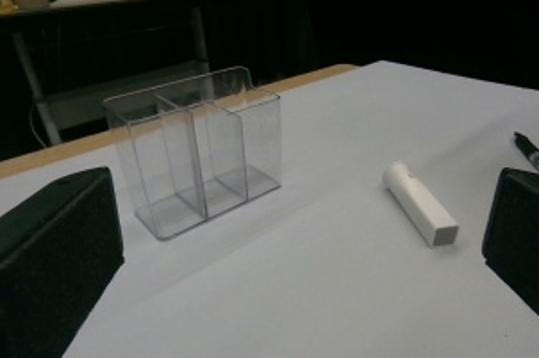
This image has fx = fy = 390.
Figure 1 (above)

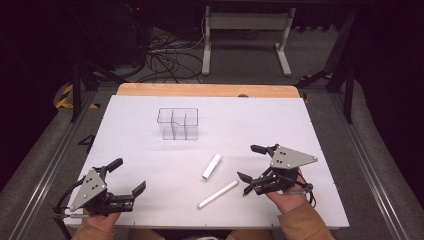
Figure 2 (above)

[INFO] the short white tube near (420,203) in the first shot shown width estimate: 0.025 meters
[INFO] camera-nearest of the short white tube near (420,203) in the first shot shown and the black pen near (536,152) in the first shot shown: The short white tube
